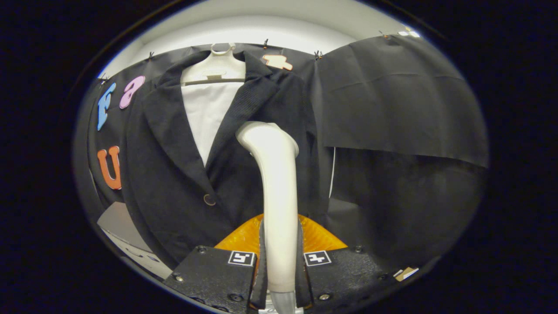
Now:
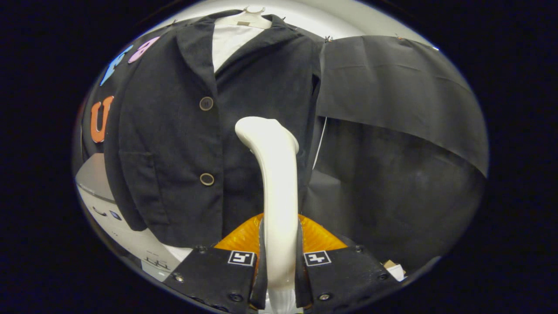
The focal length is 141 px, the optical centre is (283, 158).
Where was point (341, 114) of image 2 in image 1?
[348, 142]
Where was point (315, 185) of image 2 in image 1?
[334, 212]
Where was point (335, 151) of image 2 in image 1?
[349, 177]
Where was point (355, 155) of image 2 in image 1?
[368, 179]
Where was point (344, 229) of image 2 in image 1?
[366, 248]
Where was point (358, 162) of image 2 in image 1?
[372, 186]
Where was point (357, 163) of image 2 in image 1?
[371, 187]
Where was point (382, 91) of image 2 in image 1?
[384, 110]
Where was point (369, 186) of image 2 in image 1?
[385, 207]
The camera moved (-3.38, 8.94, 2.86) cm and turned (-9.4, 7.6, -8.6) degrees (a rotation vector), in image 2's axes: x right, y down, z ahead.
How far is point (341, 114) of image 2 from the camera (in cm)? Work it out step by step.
In image 1: (348, 142)
Lens distortion: too large to triangulate
Depth by eye ≈ 60.5 cm
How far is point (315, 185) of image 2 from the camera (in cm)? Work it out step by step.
In image 1: (334, 212)
Lens distortion: too large to triangulate
Depth by eye ≈ 84.1 cm
